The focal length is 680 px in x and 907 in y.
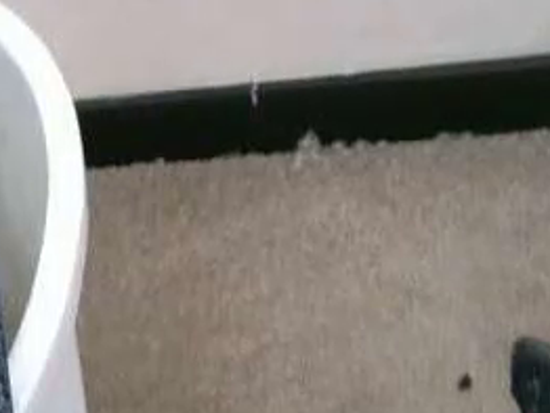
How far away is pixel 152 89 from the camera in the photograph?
60.2cm

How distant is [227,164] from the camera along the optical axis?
627 millimetres

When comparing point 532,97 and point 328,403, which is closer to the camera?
point 328,403

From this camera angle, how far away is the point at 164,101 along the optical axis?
1.987ft

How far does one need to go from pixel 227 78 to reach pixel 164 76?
5.4cm

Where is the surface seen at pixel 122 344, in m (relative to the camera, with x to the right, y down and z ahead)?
(-0.116, 0.078, 0.506)

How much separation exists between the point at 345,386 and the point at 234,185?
0.184 meters

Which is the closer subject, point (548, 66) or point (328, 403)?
point (328, 403)

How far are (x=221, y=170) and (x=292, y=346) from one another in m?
0.164

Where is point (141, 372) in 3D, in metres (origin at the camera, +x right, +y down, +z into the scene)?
(-0.099, 0.091, 0.492)

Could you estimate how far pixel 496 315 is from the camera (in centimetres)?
53.3

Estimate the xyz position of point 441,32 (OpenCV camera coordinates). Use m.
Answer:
(0.128, -0.102, 0.610)

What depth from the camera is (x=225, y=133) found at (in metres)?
0.624

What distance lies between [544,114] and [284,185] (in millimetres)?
222

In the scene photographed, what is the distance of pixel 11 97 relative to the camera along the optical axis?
0.240 m

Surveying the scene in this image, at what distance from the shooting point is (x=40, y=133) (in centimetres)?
20.7

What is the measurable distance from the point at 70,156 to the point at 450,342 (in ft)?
1.248

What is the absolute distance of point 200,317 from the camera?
0.523 m

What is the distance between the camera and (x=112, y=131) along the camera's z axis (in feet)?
2.004

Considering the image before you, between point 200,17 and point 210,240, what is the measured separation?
0.136m
